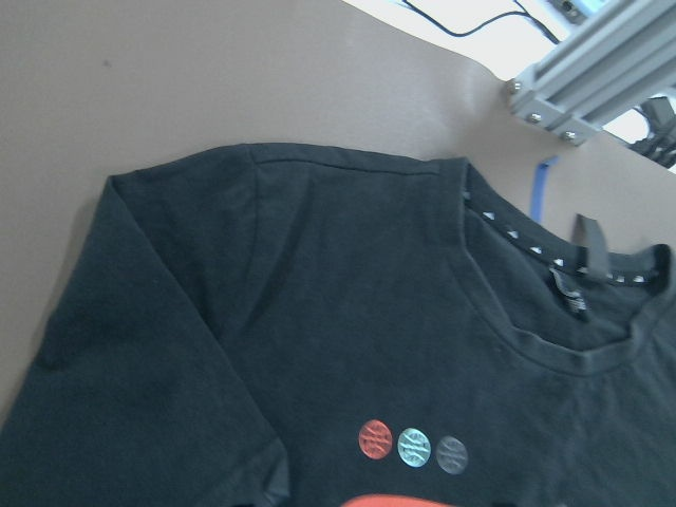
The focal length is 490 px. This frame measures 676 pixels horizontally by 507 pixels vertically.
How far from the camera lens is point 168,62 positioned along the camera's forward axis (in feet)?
0.87

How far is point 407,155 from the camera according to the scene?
30.8cm

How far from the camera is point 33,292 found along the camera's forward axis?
210mm

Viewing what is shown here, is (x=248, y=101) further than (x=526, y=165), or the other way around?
(x=526, y=165)

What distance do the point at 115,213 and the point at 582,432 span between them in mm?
285

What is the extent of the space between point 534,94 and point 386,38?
10.7 centimetres

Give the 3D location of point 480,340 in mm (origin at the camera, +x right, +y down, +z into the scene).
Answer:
(81, 48, 281)

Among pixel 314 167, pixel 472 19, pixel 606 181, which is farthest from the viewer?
pixel 472 19

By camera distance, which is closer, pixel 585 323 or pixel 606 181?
pixel 585 323

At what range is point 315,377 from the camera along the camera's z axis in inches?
9.43

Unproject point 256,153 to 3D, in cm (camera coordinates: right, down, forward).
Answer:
(-4.3, -5.4, 25.9)

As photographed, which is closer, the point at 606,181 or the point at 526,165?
the point at 526,165

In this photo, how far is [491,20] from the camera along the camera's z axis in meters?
0.55

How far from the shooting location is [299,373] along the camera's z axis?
0.24 metres

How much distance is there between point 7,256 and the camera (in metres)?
0.21

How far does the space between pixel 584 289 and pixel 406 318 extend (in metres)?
0.14

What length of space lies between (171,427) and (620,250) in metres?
0.33

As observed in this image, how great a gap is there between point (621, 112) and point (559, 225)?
8.4cm

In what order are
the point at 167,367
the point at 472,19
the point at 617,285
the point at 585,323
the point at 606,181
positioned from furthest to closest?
the point at 472,19 → the point at 606,181 → the point at 617,285 → the point at 585,323 → the point at 167,367

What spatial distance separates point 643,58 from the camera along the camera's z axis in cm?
28.5

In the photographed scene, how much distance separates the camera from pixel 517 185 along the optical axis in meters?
0.34

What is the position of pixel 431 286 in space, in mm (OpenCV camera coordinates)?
(53, 17, 279)

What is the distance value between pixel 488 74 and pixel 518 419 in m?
0.24
